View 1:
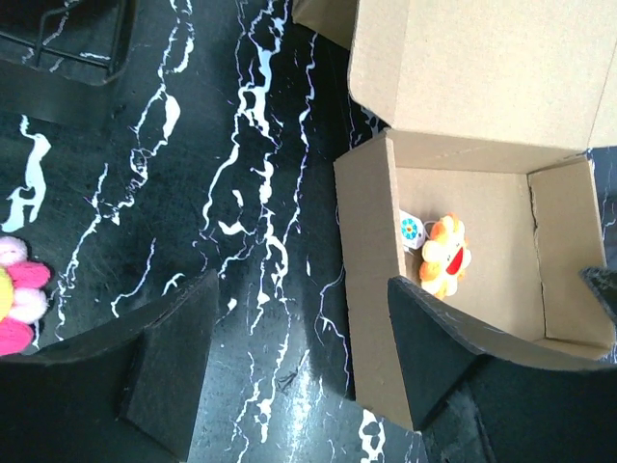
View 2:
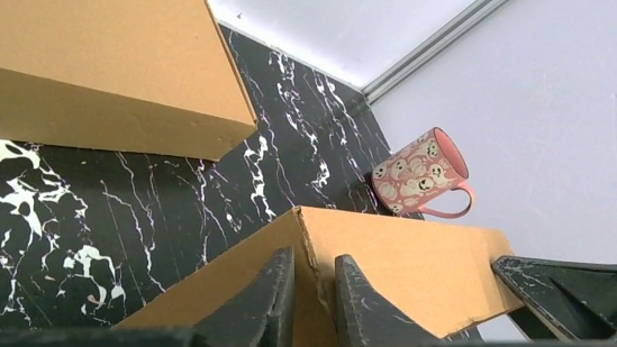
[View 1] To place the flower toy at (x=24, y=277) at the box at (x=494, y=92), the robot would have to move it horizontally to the right in the image.
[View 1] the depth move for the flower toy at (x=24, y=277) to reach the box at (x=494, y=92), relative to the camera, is farther
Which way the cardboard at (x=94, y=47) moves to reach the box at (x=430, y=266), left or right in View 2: right.
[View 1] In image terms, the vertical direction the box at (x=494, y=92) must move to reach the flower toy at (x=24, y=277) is down.
